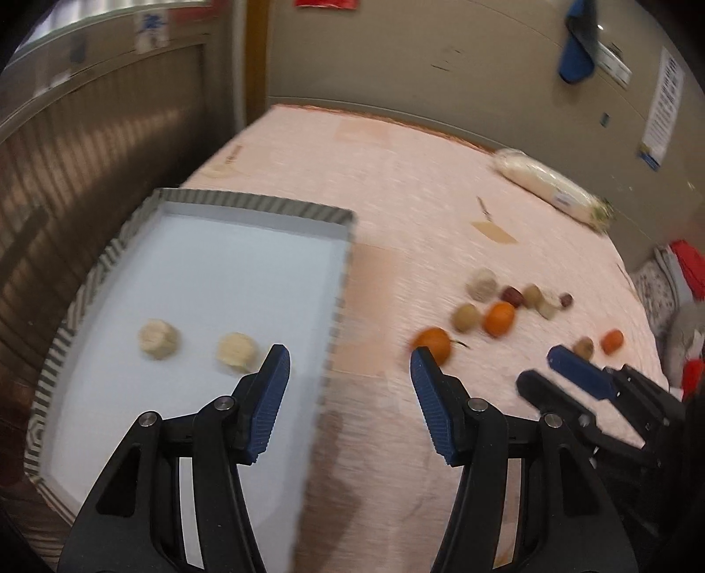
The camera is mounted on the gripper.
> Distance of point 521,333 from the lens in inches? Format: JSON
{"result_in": 9.1}
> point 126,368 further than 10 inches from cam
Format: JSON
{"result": false}
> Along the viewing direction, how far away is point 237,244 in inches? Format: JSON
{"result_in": 9.6}
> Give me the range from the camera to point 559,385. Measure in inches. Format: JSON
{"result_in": 7.8}
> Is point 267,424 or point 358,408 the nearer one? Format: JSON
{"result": "point 267,424"}
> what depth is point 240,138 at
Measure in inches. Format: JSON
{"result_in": 15.6}
